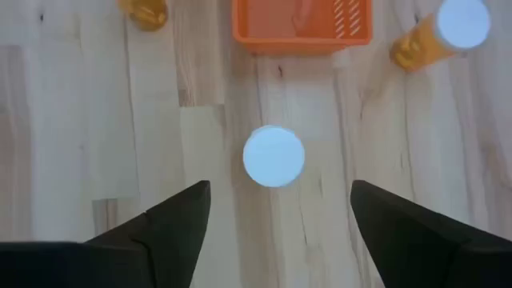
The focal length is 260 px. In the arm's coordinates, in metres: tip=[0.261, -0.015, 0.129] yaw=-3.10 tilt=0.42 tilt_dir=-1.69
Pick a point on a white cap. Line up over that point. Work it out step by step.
White cap: at (274, 148)
Where the gripper would land: (262, 177)
Gap right in the image ≈ 0.008 m
Gap up in the image ≈ 0.021 m
Image right, in the arm's axes = (cos(yaw), sin(yaw)) = (cos(-3.10), sin(-3.10)) = (-0.999, -0.042)
Image up, in the arm's axes = (-sin(yaw), cos(yaw)) = (0.042, -0.999)
Move = gap right × image right + gap up × image up = 0.008 × (-0.999, -0.042) + 0.021 × (0.042, -0.999) = (-0.007, -0.021) m
Target = tip + move = (0.261, -0.015) + (-0.007, -0.021) = (0.254, -0.036) m
Distance to move = √((-0.007)² + (-0.021)²) = 0.022 m
Lined up to begin with (within 0.02 m)? 0.022 ≥ 0.02, so no
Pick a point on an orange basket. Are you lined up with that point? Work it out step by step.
Orange basket: at (280, 26)
Where the gripper would land: (262, 177)
Gap right in the image ≈ 0.024 m
Gap up in the image ≈ 0.145 m
Image right, in the arm's axes = (cos(yaw), sin(yaw)) = (cos(-3.10), sin(-3.10)) = (-0.999, -0.042)
Image up, in the arm's axes = (-sin(yaw), cos(yaw)) = (0.042, -0.999)
Move = gap right × image right + gap up × image up = 0.024 × (-0.999, -0.042) + 0.145 × (0.042, -0.999) = (-0.018, -0.146) m
Target = tip + move = (0.261, -0.015) + (-0.018, -0.146) = (0.243, -0.161) m
Distance to move = √((-0.018)² + (-0.146)²) = 0.147 m
Lined up (within 0.02 m)? 0.147 ≥ 0.02, so no
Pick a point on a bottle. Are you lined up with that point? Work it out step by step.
Bottle: at (450, 32)
Where the gripper would land: (262, 177)
Gap right in the image ≈ 0.150 m
Gap up in the image ≈ 0.113 m
Image right, in the arm's axes = (cos(yaw), sin(yaw)) = (cos(-3.10), sin(-3.10)) = (-0.999, -0.042)
Image up, in the arm's axes = (-sin(yaw), cos(yaw)) = (0.042, -0.999)
Move = gap right × image right + gap up × image up = 0.150 × (-0.999, -0.042) + 0.113 × (0.042, -0.999) = (-0.145, -0.119) m
Target = tip + move = (0.261, -0.015) + (-0.145, -0.119) = (0.116, -0.134) m
Distance to move = √((-0.145)² + (-0.119)²) = 0.188 m
Lined up (within 0.02 m)? 0.188 ≥ 0.02, so no
